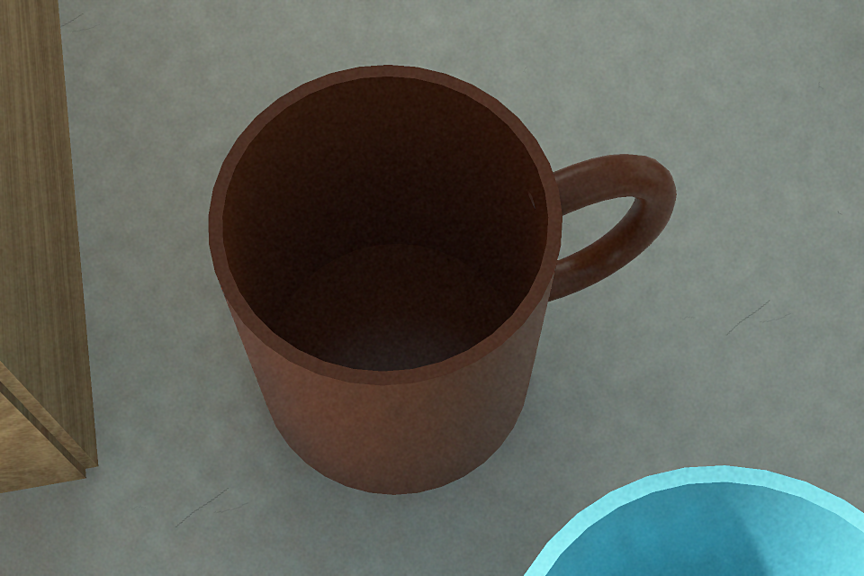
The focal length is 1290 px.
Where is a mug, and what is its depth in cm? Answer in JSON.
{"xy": [406, 266], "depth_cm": 36.7}
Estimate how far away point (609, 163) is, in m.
0.292
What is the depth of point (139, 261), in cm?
37.1
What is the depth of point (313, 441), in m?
0.316
